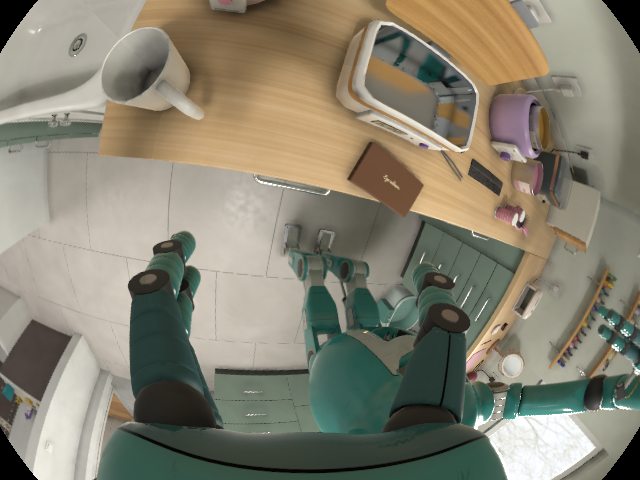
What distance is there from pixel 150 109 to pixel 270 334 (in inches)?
63.17

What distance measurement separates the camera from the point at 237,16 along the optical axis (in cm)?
17.9

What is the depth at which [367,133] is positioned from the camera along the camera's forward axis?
305 mm

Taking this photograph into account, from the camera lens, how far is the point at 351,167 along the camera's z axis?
320 millimetres

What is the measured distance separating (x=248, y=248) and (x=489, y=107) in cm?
123.9

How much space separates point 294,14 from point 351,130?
8.03 inches

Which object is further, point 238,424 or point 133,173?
point 238,424

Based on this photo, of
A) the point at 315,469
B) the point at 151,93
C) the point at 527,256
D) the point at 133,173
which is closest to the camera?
the point at 315,469

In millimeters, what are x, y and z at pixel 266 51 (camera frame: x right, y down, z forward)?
(-71, -251, 217)

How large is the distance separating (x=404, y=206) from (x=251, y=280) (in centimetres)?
114.7

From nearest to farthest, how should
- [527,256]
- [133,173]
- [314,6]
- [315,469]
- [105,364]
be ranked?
[315,469]
[314,6]
[527,256]
[133,173]
[105,364]

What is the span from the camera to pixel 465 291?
1.033 metres

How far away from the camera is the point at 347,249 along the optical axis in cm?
142.2

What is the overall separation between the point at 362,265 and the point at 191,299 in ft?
2.861

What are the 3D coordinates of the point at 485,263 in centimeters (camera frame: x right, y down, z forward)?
(86.5, 12.3, 94.1)

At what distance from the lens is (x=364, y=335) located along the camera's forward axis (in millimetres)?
528

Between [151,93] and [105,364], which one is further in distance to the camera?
[105,364]

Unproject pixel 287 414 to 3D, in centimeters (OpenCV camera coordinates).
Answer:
(-23.8, 127.8, 127.6)

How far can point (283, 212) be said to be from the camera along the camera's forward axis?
120.4 cm

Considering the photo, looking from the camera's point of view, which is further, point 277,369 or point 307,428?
point 277,369

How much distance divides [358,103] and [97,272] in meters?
1.728

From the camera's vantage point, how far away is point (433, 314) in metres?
0.078

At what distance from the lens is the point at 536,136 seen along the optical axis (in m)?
0.269
